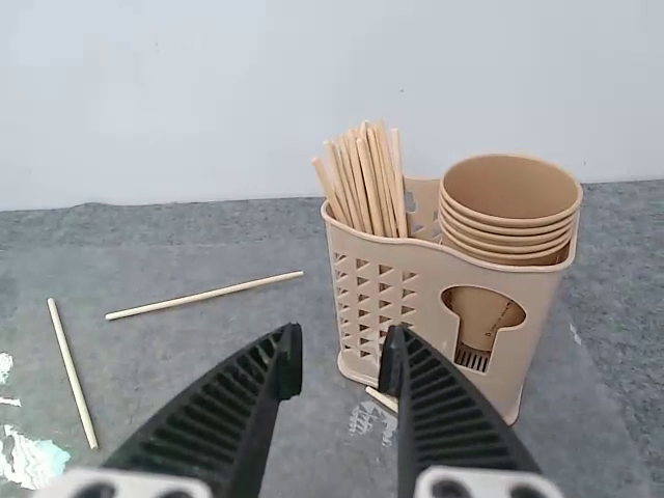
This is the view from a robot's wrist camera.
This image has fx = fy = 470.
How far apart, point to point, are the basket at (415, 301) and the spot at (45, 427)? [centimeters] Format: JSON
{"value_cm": 30.2}
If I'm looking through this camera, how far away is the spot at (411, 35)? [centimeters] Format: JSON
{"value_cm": 47.4}
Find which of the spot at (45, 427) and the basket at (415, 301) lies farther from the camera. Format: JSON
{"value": "spot at (45, 427)"}
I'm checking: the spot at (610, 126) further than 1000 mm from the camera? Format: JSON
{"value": false}
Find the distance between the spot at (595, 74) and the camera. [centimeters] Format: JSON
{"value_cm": 49.8}
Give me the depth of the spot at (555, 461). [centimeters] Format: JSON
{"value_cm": 32.0}
